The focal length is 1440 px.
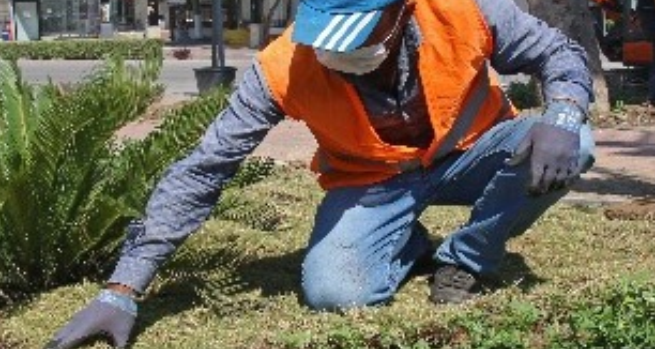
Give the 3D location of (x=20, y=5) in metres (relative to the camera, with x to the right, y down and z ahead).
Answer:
(-13.76, -7.59, 65.59)

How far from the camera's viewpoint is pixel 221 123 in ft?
14.2

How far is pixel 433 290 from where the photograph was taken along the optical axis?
4641 millimetres

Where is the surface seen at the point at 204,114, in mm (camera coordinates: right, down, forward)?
(-432, -211, 5115)

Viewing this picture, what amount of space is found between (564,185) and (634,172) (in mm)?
4178

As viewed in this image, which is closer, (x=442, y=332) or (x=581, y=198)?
(x=442, y=332)

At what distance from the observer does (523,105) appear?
43.2ft

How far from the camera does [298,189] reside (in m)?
7.49

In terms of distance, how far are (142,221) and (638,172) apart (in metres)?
4.50

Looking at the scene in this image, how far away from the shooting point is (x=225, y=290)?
4.84m

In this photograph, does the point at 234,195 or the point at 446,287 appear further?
the point at 234,195

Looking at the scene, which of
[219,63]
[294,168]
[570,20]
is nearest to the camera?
[294,168]

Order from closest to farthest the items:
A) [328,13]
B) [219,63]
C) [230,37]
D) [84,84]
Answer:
[328,13], [84,84], [219,63], [230,37]

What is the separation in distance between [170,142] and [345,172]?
674 mm

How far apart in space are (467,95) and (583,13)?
731cm

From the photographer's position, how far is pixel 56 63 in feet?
125

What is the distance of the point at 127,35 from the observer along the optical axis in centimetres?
5982

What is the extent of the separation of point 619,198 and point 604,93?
5.34m

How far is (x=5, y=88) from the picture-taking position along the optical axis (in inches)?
214

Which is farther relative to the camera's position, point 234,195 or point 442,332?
point 234,195

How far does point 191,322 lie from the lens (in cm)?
459

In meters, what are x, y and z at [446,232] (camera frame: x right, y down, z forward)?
(0.48, 0.24, 5.87)

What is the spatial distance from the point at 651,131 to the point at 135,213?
709 cm
